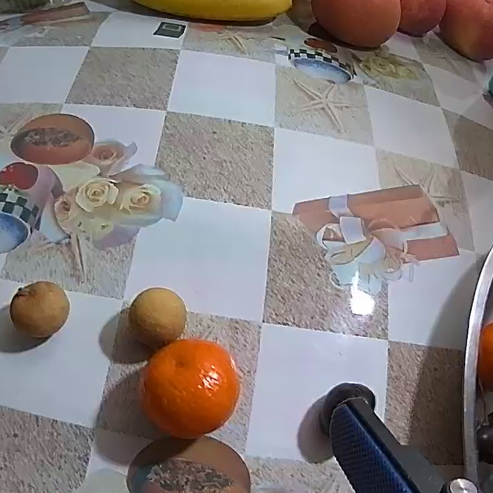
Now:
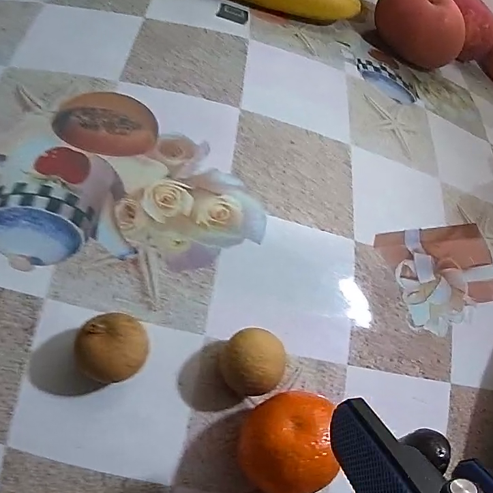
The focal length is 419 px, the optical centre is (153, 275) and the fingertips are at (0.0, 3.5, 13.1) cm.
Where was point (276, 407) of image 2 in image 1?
[165, 350]
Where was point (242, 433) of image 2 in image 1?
[144, 377]
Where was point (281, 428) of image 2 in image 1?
[164, 366]
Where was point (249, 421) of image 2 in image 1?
[148, 366]
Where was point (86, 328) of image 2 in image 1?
[16, 293]
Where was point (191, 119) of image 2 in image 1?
[122, 126]
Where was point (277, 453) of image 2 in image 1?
[158, 386]
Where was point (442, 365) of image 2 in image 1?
[376, 322]
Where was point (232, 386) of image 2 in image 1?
[141, 339]
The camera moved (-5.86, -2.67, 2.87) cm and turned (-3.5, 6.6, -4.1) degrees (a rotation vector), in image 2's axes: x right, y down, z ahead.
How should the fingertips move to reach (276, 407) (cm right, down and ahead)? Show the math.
Match in image 1: (165, 350)
Lens distortion: noticeable, but triangulation still works here
Corrected for the turn = (165, 350) rotated by (3.5, -6.6, 4.1) degrees = (112, 323)
Parallax in x = 112 - 276 = -164 px
Pixels from centre = 112 - 153 = -41 px
Depth = (focal length * move right - pixels from centre * move ahead) / parallax = (419 * (-5.86) - (-41) * 2.87) / (-164) = (-2455.34 - (-117.67)) / (-164) = -2337.67 / (-164) = 14.3 cm
Right of the camera ~ 4.5 cm
Down from the camera ~ 4.8 cm
From the fingertips = (right, down, depth) - fingertips = (4.5, 4.8, 14.3) - (0.0, 3.5, 13.1) = (4.5, 1.3, 1.2) cm
Is that point where the fingertips would close? maybe
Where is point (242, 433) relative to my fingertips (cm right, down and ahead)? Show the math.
Match in image 1: (144, 377)
Lens distortion: noticeable, but triangulation still works here
Corrected for the turn = (144, 377) rotated by (3.5, -6.6, 4.1) degrees = (89, 349)
Parallax in x = 89 - 242 = -153 px
Pixels from centre = 89 - 153 = -64 px
Depth = (focal length * move right - pixels from centre * move ahead) / parallax = (419 * (-5.86) - (-64) * 2.87) / (-153) = (-2455.34 - (-183.68)) / (-153) = -2271.66 / (-153) = 14.8 cm
Right of the camera ~ 3.4 cm
Down from the camera ~ 6.0 cm
From the fingertips = (right, down, depth) - fingertips = (3.4, 6.0, 14.8) - (0.0, 3.5, 13.1) = (3.4, 2.5, 1.7) cm
Is that point where the fingertips would close? no
